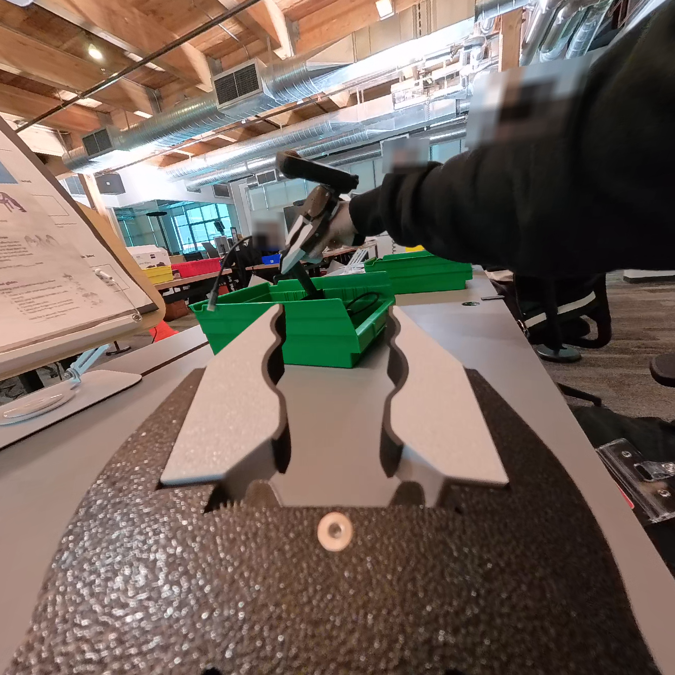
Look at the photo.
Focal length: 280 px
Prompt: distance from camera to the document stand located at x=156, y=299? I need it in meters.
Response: 0.478m

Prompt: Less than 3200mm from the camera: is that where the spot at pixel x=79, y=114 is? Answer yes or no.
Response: no

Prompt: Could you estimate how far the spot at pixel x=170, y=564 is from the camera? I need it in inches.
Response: 1.8in

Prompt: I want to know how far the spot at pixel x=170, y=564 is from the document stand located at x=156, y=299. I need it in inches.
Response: 20.6in

